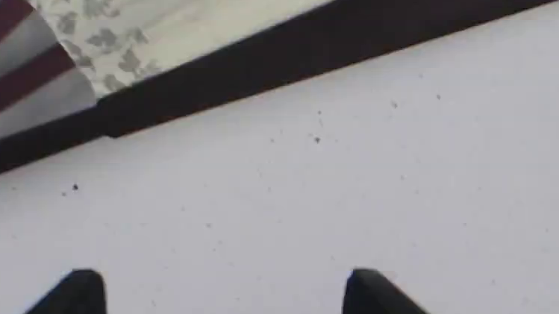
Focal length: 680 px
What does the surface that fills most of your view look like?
It is a plain, pale surface dotted with small dark specks.
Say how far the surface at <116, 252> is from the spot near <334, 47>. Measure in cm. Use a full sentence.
Between the surface at <116, 252> and the spot near <334, 47>, the distance is 9.9 centimetres.
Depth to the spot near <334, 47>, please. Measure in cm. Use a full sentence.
The camera's distance to the spot near <334, 47> comes out to 20.7 centimetres.
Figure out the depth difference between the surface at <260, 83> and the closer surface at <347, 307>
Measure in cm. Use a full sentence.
The camera's distance to the surface at <260, 83> is greater than its distance to the surface at <347, 307> by 9.2 centimetres.
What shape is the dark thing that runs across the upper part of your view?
A long, slanted strip
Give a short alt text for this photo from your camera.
Speckled white surface beside patterned fabric
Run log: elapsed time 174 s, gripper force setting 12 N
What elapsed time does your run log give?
The run log gives an elapsed time of 174 s.
